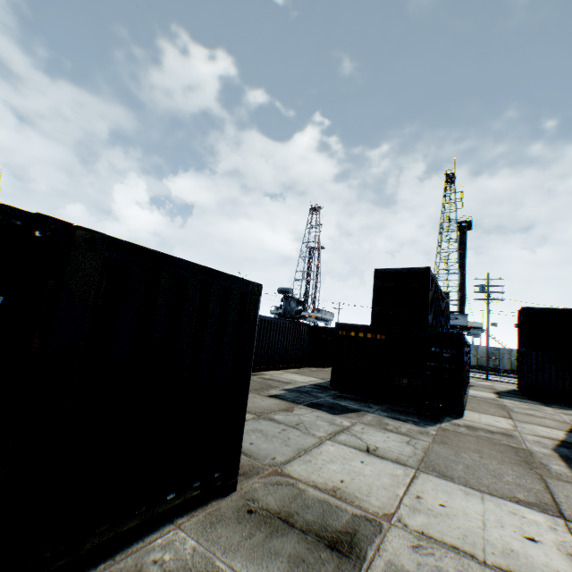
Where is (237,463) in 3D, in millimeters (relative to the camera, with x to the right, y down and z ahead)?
(-701, 2552, 4113)

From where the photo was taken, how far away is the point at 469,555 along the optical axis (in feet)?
11.0

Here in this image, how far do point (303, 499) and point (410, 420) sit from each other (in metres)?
6.29

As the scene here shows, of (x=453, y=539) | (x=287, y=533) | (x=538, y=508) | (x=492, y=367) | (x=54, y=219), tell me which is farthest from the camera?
(x=492, y=367)

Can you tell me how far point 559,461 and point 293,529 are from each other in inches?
293

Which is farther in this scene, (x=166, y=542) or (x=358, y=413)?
(x=358, y=413)

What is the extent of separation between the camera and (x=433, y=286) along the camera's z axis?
48.9ft

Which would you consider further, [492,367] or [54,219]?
[492,367]

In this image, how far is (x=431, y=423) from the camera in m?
9.00

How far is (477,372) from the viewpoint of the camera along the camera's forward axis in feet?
121

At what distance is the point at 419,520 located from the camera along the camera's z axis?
389 centimetres

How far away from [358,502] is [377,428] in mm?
3992

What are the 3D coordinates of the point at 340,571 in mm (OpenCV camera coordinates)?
(556, 2890, 2895)

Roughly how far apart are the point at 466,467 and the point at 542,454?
10.5 feet

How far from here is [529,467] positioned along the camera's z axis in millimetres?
6246

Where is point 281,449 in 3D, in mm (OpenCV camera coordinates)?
(-80, 3257, 5711)

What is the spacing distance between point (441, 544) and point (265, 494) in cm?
227

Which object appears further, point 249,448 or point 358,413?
point 358,413

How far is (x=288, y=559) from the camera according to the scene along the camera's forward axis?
9.76ft

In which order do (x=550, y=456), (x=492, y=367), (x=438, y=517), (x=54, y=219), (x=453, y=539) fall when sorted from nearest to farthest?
(x=54, y=219) < (x=453, y=539) < (x=438, y=517) < (x=550, y=456) < (x=492, y=367)

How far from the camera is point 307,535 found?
11.0ft

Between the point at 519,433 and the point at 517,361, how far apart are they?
15786 mm

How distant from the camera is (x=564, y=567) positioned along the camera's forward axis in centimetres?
331
